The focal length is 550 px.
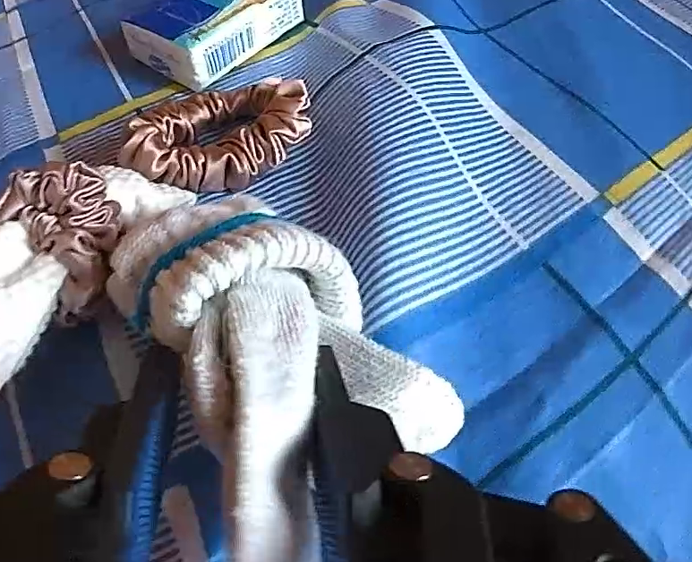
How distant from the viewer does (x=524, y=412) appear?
0.464 ft

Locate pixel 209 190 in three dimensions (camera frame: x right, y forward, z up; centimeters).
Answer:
(-4.6, 18.1, 3.1)

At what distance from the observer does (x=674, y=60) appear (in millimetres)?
240

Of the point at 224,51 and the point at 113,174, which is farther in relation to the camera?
the point at 224,51

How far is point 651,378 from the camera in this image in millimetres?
146

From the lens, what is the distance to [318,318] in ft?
0.37

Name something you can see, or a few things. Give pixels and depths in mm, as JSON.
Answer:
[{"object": "white rolled sock", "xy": [264, 333], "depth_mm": 106}]

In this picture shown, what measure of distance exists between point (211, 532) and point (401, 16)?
22.6 centimetres

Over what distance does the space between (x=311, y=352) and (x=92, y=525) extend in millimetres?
53

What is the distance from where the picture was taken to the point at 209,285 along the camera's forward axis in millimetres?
111

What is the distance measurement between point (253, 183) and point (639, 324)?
5.42 inches

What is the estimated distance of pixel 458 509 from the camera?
2.93 inches

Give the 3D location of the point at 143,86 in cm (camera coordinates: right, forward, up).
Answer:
(-8.9, 22.3, 8.7)

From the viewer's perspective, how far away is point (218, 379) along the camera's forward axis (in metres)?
0.10

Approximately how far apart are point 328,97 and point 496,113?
2.71 inches

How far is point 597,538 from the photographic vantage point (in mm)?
69

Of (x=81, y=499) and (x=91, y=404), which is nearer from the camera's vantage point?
(x=81, y=499)

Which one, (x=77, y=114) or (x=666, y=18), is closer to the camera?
(x=77, y=114)
